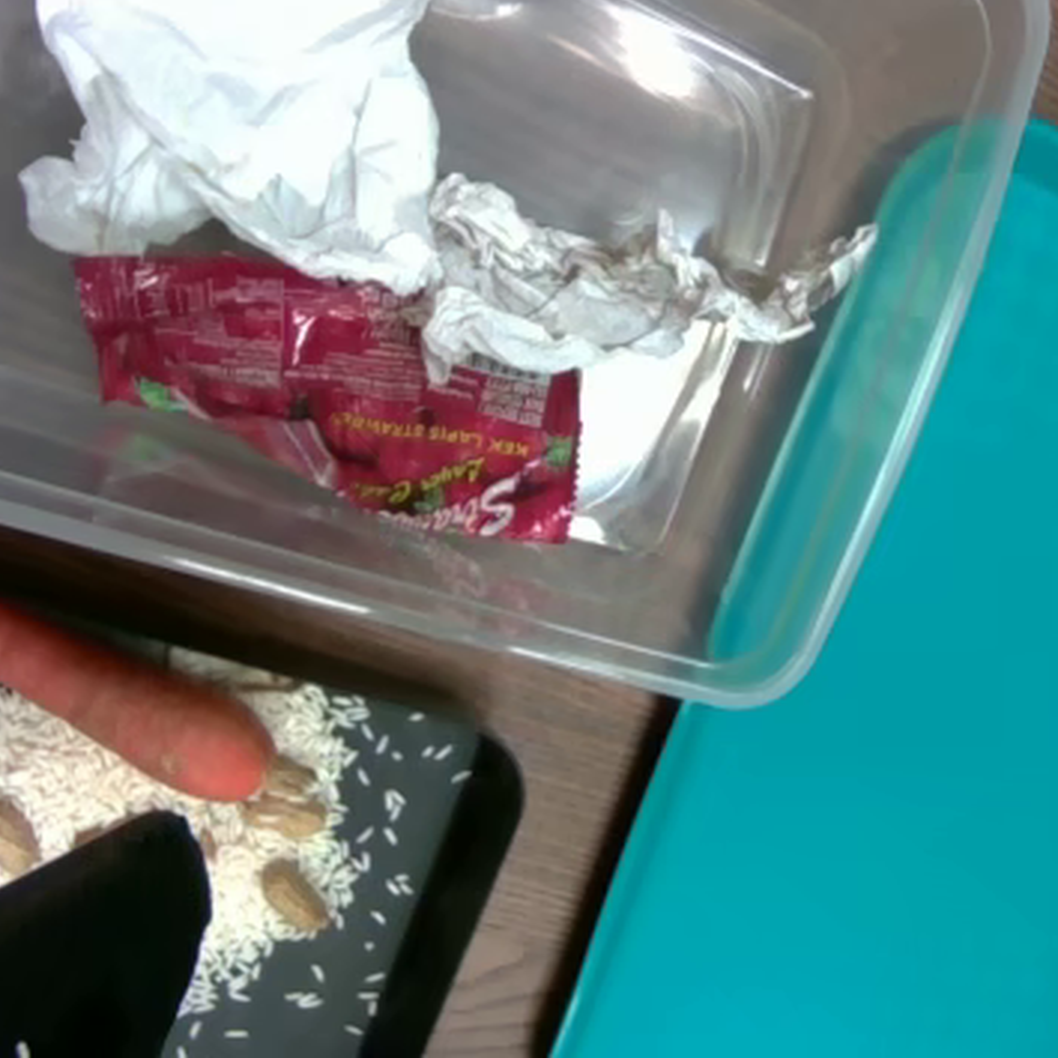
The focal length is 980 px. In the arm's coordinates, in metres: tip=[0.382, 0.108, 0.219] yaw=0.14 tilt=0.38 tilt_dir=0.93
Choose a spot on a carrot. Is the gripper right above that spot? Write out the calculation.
Carrot: pixel (183, 730)
Spot straight below the gripper: (486, 525)
Gap right in the image: about -0.084 m
Gap up in the image: about -0.058 m
Image right, in the arm's axes = (cos(yaw), sin(yaw)) = (cos(0.14), sin(0.14)) = (0.990, 0.140)
Image up, in the arm's axes = (-sin(yaw), cos(yaw)) = (-0.140, 0.990)
Move = gap right * image right + gap up * image up = -0.084 * (0.990, 0.140) + (-0.058) * (-0.140, 0.990) = (-0.075, -0.069) m
Target = tip + move = (0.382, 0.108) + (-0.075, -0.069) = (0.307, 0.039) m
Length of the move = sqrt((-0.075)^2 + (-0.069)^2) = 0.102 m
Lined up (within 0.02 m)? 0.102 >= 0.02, so no
